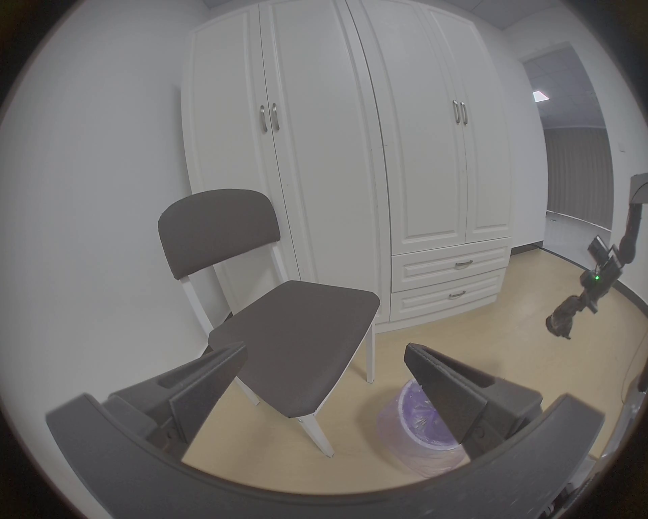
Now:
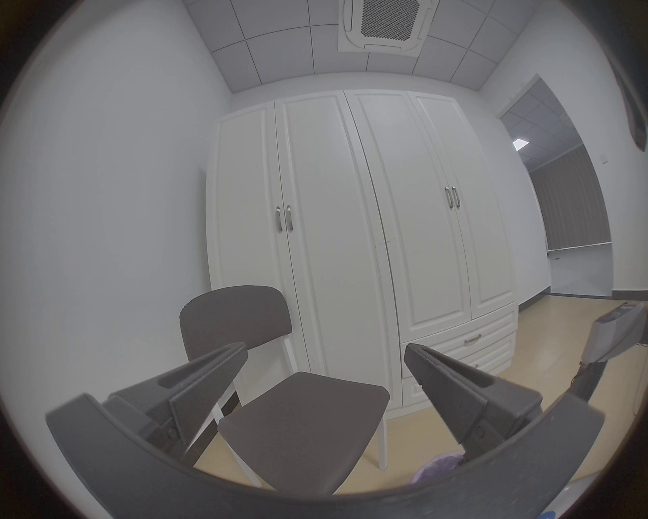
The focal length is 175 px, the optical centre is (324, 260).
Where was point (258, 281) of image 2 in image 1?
[243, 188]
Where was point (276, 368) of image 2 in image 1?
[265, 277]
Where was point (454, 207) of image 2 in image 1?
[460, 123]
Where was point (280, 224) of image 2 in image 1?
[264, 125]
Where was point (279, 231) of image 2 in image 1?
[264, 132]
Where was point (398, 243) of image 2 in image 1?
[397, 149]
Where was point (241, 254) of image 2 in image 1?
[223, 161]
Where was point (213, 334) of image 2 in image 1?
[195, 241]
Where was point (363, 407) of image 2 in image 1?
[353, 311]
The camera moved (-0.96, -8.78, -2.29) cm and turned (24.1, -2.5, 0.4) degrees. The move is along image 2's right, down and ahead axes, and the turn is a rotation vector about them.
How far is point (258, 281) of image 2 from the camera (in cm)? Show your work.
Same point in image 1: (243, 188)
Lens distortion: too large to triangulate
Depth ≈ 70.9 cm
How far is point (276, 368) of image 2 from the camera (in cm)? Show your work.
Same point in image 1: (265, 277)
Lens distortion: too large to triangulate
Depth ≈ 67.9 cm
